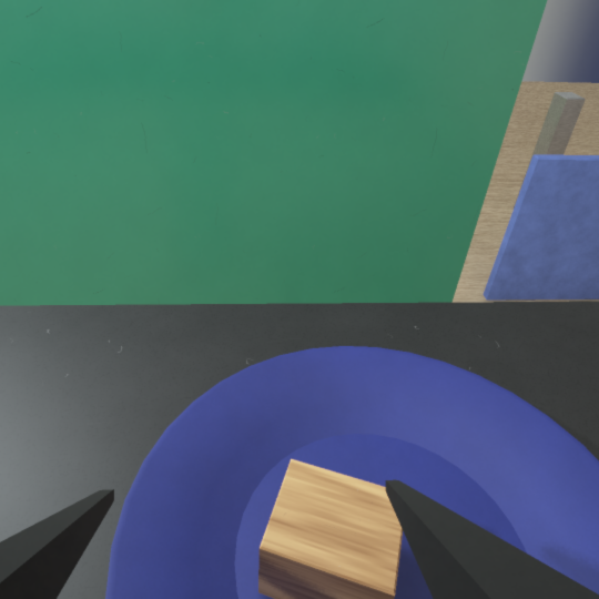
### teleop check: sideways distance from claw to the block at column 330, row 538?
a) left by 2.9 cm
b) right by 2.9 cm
b

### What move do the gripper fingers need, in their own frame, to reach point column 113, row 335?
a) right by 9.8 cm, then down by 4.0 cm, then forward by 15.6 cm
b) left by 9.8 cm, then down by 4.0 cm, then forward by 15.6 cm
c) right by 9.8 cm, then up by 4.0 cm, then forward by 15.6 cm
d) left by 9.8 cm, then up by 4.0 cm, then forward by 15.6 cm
d

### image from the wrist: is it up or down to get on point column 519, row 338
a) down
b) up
b

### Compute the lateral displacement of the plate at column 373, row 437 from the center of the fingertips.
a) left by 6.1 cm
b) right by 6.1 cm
b

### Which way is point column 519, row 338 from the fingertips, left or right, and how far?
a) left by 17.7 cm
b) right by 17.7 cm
b

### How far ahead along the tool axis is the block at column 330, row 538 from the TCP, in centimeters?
0.9 cm

